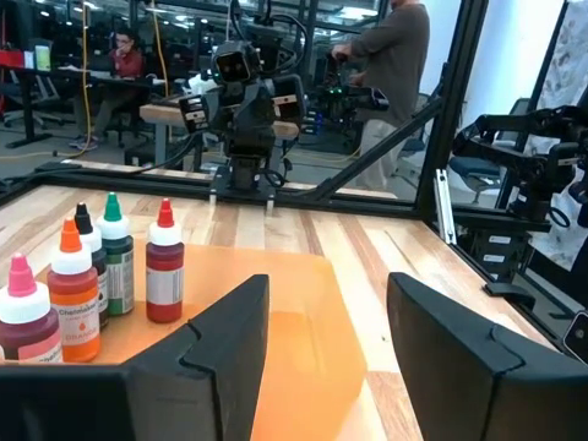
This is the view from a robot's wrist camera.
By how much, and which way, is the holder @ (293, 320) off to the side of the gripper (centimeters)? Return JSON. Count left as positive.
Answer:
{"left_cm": 1.3}
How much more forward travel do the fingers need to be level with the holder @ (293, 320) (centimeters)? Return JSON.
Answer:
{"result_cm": 26.5}
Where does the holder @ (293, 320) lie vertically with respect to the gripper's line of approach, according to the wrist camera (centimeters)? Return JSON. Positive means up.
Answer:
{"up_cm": -18.4}
